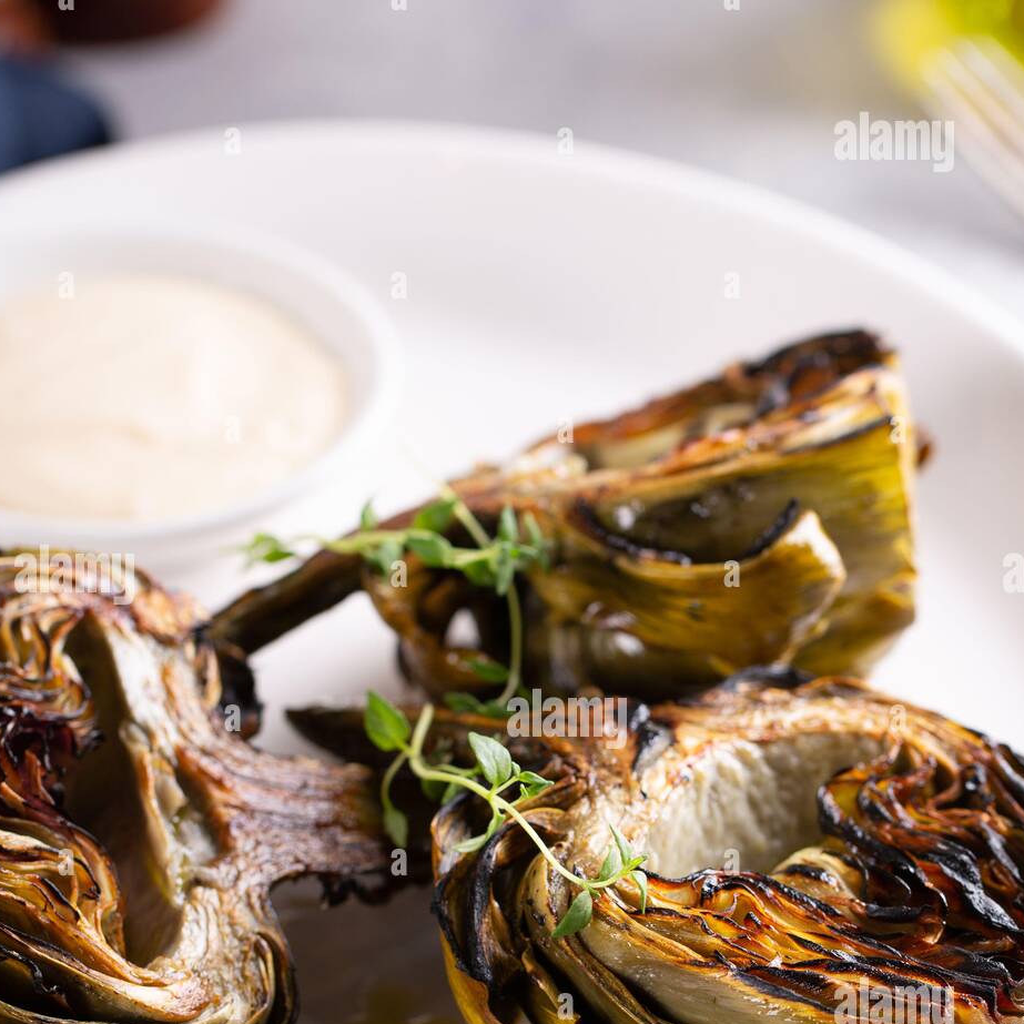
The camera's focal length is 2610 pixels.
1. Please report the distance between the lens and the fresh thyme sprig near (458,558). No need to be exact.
about 14 inches
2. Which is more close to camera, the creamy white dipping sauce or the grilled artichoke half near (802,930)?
the grilled artichoke half
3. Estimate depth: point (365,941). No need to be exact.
about 14 inches
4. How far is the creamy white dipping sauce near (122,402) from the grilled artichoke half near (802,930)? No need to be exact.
about 7 inches
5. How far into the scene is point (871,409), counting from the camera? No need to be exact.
about 15 inches
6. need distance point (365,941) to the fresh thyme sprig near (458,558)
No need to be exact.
about 2 inches
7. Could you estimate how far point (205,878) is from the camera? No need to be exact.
about 13 inches
